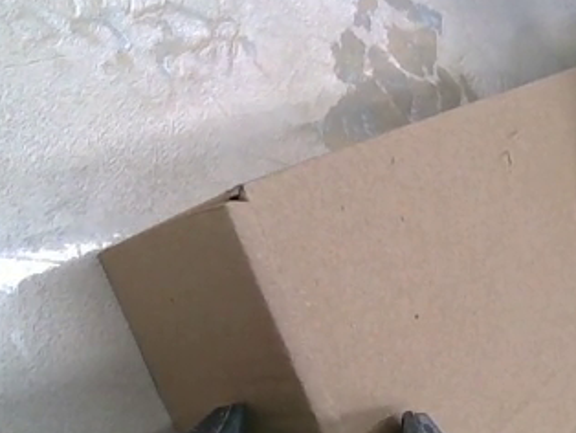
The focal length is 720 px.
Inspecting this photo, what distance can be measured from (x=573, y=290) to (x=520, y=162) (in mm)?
41

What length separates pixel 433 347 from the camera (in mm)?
155

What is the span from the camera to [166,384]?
0.528 feet

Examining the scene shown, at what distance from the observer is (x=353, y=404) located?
135 mm

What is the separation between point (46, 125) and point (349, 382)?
0.09m

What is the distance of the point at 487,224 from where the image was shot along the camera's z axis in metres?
0.18

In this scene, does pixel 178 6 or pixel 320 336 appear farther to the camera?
pixel 178 6

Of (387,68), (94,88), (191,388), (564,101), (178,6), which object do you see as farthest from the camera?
(387,68)

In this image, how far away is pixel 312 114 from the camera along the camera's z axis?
0.22 m

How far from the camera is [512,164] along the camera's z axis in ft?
0.63

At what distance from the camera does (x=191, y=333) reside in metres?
0.15

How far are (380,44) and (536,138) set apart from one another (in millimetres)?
70

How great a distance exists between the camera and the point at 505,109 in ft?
0.65

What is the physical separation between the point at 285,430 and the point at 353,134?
11.8 centimetres

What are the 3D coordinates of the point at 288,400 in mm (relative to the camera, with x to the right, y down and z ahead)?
(0, 35, 132)

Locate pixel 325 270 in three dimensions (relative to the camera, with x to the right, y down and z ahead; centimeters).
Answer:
(0.7, 1.1, 13.9)

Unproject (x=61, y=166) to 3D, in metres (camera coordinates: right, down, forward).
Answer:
(-0.049, -0.011, 0.165)

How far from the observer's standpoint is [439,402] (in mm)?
152

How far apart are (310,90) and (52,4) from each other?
7.8cm

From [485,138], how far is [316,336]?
82 mm

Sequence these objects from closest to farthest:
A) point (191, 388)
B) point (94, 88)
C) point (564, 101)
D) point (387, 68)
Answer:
point (191, 388) < point (94, 88) < point (564, 101) < point (387, 68)

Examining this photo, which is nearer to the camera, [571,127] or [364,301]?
[364,301]
